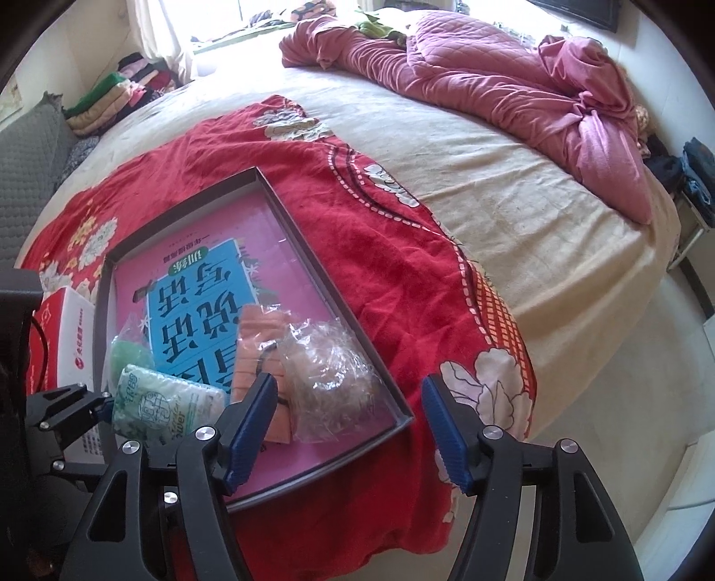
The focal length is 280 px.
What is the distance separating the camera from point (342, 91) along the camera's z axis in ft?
1.66

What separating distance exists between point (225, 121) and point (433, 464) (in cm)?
66.6

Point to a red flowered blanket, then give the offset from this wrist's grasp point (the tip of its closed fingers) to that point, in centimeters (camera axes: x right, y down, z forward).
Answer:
(357, 223), offset (0.4, -11.3, 11.7)

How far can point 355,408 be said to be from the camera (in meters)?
0.14

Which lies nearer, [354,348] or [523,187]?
[354,348]

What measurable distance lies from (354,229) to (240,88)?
0.85 metres

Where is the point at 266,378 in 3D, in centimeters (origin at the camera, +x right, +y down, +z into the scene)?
(-3.6, 3.1, 11.1)

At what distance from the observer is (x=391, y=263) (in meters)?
0.22

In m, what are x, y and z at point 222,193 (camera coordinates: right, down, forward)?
(-0.152, -0.132, 0.280)

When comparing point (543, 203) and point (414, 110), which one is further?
point (414, 110)

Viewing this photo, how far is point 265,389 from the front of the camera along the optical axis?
0.346ft

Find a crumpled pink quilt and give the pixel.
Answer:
(513, 89)

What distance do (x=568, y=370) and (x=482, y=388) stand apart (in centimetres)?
10.6

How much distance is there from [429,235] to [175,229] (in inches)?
11.14

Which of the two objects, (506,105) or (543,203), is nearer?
(543,203)

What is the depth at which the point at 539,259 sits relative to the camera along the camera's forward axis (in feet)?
0.74

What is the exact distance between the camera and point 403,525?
0.14 meters

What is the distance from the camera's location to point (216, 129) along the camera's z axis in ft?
1.41

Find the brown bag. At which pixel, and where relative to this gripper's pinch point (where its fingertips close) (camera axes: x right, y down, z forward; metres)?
(330, 379), offset (-0.012, 0.002, 0.013)

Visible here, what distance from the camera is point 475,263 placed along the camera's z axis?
21.7cm
